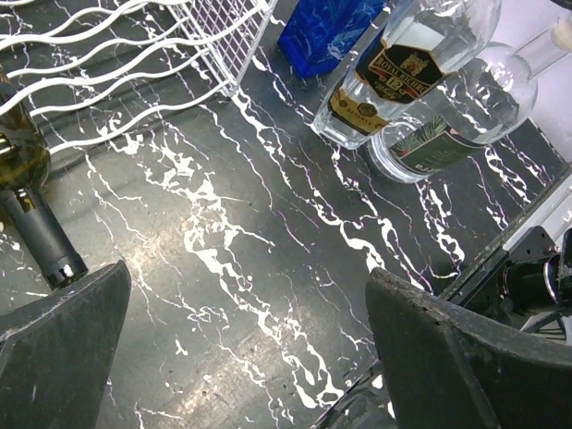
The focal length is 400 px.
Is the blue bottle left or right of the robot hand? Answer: right
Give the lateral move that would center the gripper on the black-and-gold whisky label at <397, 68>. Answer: 12.8 centimetres to the right
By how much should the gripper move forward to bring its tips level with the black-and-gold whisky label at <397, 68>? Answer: 23.9 centimetres
